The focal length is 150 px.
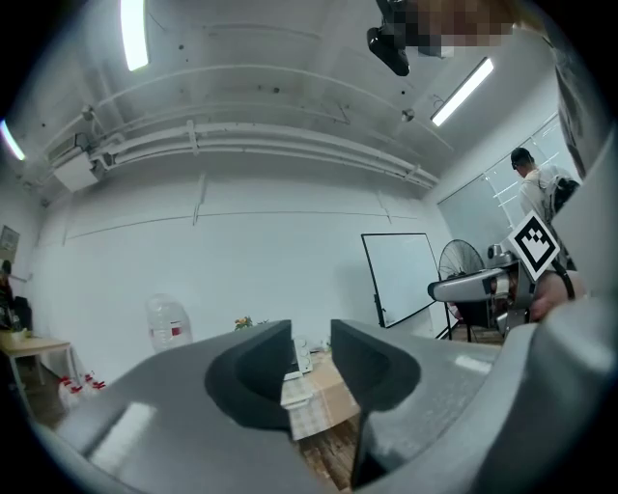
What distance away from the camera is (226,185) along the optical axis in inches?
57.04

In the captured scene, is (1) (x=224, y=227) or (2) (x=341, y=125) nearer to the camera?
(1) (x=224, y=227)

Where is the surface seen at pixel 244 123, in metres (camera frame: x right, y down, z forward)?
(-0.593, -1.150, 1.031)

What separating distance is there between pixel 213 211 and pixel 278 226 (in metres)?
0.693

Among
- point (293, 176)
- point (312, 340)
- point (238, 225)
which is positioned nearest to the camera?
point (312, 340)

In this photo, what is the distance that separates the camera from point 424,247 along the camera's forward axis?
1.594 m

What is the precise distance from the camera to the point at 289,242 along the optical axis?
1429 millimetres

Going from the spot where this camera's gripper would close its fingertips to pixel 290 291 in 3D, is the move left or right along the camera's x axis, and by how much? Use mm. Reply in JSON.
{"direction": "left", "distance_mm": 180}

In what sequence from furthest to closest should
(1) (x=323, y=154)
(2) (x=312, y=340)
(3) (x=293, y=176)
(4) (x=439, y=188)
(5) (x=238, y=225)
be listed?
(4) (x=439, y=188) → (3) (x=293, y=176) → (1) (x=323, y=154) → (5) (x=238, y=225) → (2) (x=312, y=340)

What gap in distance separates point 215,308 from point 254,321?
345 millimetres

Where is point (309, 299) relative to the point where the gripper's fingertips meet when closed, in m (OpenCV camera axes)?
(-0.006, 0.418, 1.183)

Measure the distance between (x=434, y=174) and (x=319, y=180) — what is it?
7.683 feet

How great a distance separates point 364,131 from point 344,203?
1226 millimetres

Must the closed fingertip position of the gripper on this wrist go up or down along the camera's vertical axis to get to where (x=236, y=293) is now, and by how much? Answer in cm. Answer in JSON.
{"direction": "down", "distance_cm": 33.3}

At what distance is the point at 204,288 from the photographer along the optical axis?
1061 millimetres

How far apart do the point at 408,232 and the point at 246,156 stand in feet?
8.671

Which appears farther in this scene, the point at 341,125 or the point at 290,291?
the point at 341,125

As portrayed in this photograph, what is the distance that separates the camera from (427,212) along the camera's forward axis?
7.965 ft

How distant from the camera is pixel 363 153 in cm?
164.3

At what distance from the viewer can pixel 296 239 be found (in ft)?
4.800

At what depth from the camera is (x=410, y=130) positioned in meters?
1.812

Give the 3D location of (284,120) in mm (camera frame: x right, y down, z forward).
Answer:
(-335, -1734, 1570)

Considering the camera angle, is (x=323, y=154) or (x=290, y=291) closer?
(x=290, y=291)

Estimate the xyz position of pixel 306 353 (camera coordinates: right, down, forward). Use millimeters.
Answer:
(-16, 630, 759)

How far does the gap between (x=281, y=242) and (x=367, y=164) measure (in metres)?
1.539

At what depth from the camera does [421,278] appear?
54.88 inches

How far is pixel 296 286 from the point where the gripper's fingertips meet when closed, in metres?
1.235
